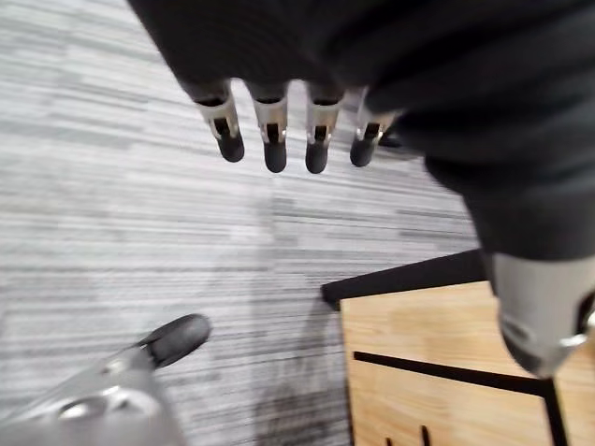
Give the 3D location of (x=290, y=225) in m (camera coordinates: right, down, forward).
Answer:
(-0.018, 0.008, 0.742)

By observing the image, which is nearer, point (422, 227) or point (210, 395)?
point (210, 395)

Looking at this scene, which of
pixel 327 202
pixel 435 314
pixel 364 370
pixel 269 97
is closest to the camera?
pixel 269 97

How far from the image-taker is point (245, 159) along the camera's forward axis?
2.485 feet

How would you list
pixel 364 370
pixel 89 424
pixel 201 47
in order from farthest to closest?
pixel 364 370, pixel 89 424, pixel 201 47

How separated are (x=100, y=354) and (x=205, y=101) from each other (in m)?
0.603

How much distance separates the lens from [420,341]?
1.346 feet

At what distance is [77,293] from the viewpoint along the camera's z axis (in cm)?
54.5

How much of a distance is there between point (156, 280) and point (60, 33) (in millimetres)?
643

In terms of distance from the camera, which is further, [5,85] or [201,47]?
[5,85]

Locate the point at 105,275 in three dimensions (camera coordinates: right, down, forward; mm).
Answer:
(-379, 104, 569)

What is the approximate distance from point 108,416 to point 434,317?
37.5 cm

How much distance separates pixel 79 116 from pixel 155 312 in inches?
18.48

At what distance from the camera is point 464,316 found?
1.118ft

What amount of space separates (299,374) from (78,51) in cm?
92.2

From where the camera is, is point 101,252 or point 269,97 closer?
point 269,97

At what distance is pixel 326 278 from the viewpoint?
0.732 metres

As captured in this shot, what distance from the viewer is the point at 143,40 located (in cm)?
76.5

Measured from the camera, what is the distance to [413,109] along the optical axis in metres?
0.062

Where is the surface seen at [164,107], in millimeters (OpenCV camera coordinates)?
(-329, -287, 723)

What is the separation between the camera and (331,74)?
2.67 inches

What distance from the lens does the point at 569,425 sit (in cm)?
23.1

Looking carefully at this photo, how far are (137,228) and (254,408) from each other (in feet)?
1.489
